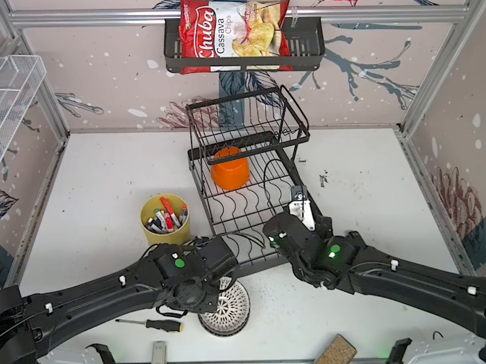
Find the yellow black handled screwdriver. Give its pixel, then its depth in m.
(168, 325), 0.816 m
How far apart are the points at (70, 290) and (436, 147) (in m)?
1.105
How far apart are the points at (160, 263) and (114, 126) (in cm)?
81.4
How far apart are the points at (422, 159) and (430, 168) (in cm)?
5.3
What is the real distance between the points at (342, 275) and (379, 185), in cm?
62.1
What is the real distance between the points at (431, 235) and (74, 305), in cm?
92.3
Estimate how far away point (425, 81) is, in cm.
112.4
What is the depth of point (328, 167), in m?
1.126
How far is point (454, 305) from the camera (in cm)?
45.9
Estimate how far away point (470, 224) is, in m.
0.972
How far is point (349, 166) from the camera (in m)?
1.134
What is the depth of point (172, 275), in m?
0.543
